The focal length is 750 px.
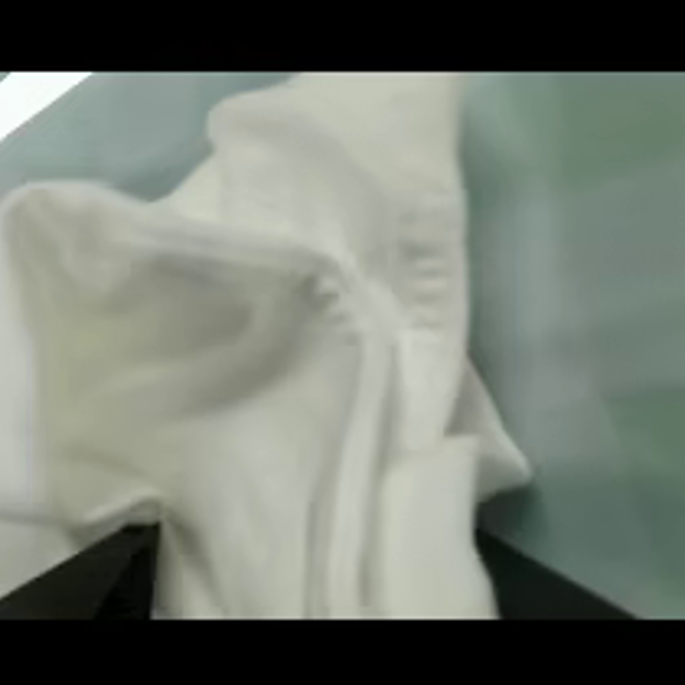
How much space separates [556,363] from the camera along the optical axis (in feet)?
0.521

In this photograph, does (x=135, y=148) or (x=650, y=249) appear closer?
(x=650, y=249)

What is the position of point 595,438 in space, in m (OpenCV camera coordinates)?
(0.052, 0.020, 0.156)

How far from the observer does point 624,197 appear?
149 millimetres

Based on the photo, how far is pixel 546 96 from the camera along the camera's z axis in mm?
154

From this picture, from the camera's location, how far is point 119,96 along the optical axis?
8.41 inches

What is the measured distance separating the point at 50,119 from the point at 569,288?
0.541ft

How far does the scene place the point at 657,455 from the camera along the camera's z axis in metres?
0.150

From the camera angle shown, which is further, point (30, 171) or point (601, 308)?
point (30, 171)

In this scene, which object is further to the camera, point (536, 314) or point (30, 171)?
point (30, 171)

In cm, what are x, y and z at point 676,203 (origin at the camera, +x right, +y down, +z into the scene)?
(6.1, -2.5, 14.4)

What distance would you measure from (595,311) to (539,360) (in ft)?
0.049

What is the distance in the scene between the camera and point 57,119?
0.228 meters

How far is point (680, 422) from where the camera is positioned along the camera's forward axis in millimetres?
147

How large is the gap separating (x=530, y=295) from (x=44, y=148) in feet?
0.523

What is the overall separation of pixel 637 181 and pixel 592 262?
1.7cm

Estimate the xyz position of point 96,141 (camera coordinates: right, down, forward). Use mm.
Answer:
(-73, -59, 220)

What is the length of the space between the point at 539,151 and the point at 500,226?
1.6 centimetres

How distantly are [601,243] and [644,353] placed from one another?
2.3cm

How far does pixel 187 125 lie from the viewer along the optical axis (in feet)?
0.660

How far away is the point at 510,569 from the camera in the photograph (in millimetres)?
153
